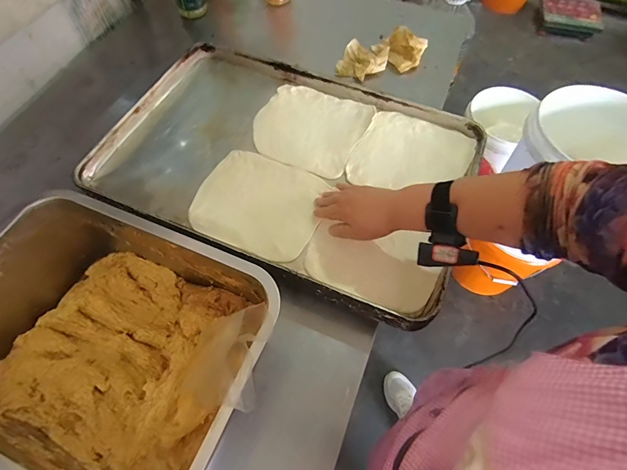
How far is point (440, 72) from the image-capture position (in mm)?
839

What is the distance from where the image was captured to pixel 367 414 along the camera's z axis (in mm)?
1186

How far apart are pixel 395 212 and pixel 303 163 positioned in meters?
0.233

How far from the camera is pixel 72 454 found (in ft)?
1.280

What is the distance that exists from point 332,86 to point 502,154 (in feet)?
3.070

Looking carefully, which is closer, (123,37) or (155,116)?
(155,116)

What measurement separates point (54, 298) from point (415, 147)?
2.056ft

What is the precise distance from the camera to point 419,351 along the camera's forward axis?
1.315 metres

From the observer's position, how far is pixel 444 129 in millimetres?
680

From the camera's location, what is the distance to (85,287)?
0.514 metres

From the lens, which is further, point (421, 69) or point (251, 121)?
point (421, 69)

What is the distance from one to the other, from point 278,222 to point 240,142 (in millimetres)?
185

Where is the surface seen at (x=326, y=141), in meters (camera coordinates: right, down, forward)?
(0.024, -0.167, 0.659)

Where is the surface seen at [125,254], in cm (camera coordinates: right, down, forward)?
(-27.7, 2.9, 53.9)

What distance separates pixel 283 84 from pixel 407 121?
26.7 centimetres

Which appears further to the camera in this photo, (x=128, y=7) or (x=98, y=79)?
(x=128, y=7)

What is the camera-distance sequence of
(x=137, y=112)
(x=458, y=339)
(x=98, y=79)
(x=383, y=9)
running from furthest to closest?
(x=458, y=339)
(x=383, y=9)
(x=98, y=79)
(x=137, y=112)

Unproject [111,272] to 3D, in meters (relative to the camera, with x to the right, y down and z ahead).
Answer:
(-0.287, 0.053, 0.519)

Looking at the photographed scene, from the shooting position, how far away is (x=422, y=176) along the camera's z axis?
625 mm

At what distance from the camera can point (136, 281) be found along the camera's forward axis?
1.692 feet

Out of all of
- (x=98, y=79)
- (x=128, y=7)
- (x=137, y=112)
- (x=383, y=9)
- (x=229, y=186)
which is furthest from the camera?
(x=383, y=9)

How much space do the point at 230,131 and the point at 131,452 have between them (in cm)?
50.7

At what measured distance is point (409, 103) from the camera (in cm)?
67.7
